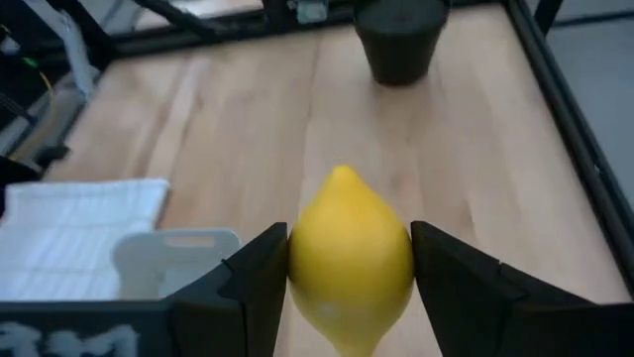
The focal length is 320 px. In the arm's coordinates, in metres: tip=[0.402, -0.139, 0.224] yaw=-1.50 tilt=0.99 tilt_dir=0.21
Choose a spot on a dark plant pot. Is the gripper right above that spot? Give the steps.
Dark plant pot: at (399, 25)
Going straight down, the gripper lands at: (349, 235)
Offset right in the image: about 0.062 m
Offset up in the image: about 0.323 m
Image right, in the arm's axes = (cos(yaw), sin(yaw)) = (cos(-1.50), sin(-1.50)) = (0.071, -0.997)
Image up, in the arm's axes = (-sin(yaw), cos(yaw)) = (0.997, 0.071)
Move = offset right * image right + offset up * image up = 0.062 * (0.071, -0.997) + 0.323 * (0.997, 0.071) = (0.326, -0.039) m
Target = tip + move = (0.402, -0.139) + (0.326, -0.039) = (0.728, -0.178) m
Distance to move = sqrt(0.326^2 + (-0.039)^2) = 0.328 m
Lined up (within 0.02 m)? 0.328 >= 0.02, so no
